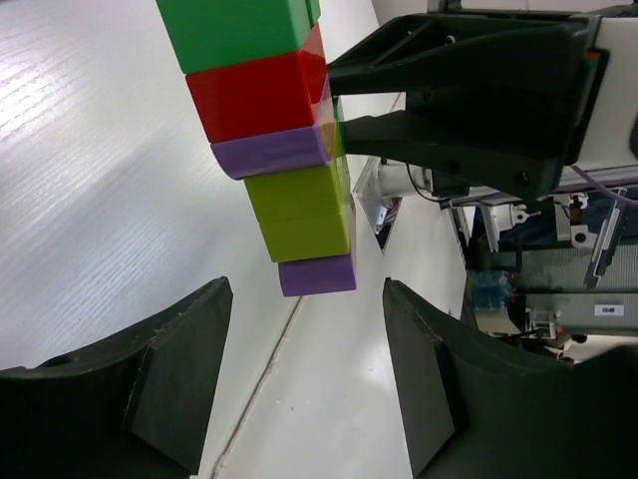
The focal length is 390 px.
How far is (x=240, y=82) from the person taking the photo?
0.336ft

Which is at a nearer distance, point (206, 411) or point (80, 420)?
point (80, 420)

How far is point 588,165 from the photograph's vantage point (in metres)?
0.181

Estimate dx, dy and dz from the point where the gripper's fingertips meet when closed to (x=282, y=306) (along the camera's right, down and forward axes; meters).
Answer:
(-0.035, 0.051, 0.259)

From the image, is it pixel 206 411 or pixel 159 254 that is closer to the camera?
pixel 206 411

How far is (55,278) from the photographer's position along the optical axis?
227mm

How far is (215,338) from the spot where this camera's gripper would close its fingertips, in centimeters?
3.7

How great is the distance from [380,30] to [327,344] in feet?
1.162

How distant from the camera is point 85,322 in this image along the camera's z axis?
239 mm

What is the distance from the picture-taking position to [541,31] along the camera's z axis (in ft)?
0.470

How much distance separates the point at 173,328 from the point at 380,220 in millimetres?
557

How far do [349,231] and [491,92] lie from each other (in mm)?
96

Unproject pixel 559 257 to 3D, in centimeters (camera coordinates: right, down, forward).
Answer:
(271.7, 20.8, 444.3)

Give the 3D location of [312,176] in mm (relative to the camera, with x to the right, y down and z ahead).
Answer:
(-4, -22, 133)

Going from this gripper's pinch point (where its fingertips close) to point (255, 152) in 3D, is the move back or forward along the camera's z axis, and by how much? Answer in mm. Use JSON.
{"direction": "back", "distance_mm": 34}

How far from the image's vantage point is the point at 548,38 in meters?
0.143

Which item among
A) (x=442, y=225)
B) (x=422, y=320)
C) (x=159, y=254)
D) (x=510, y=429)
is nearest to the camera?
(x=510, y=429)

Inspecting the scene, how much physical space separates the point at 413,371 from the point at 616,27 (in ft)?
0.503

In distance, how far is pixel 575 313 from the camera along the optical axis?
4498mm

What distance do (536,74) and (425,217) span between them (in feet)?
2.327

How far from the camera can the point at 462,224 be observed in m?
1.168

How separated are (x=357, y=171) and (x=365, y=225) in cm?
8.1

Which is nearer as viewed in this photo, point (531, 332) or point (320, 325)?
point (320, 325)

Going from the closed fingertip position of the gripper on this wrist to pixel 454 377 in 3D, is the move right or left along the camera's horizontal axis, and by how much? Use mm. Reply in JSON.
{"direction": "right", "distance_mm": 31}

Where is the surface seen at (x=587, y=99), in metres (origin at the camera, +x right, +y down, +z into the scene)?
(0.113, -0.060, 0.165)

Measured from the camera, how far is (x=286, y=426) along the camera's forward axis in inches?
15.41

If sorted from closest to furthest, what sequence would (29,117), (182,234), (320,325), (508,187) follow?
(508,187), (29,117), (182,234), (320,325)
